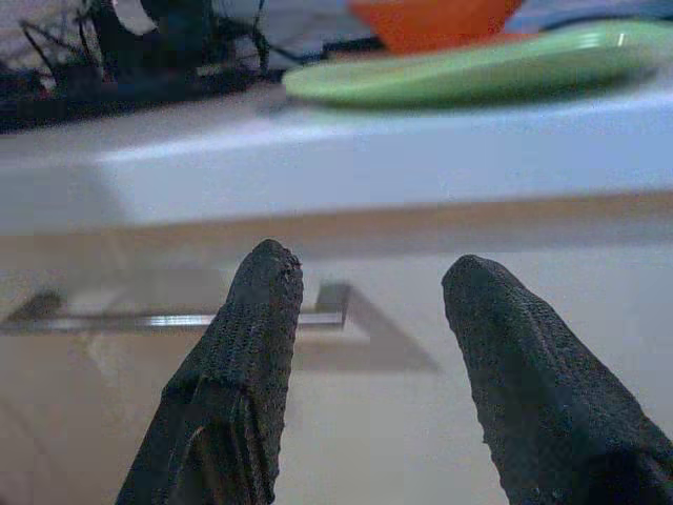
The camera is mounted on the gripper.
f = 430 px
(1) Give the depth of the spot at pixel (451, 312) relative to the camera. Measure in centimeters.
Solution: 10.2 cm
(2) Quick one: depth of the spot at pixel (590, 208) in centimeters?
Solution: 19.3 cm
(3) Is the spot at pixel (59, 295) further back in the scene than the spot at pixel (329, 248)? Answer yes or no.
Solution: Yes
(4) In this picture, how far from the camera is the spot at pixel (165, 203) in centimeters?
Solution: 20.8 cm
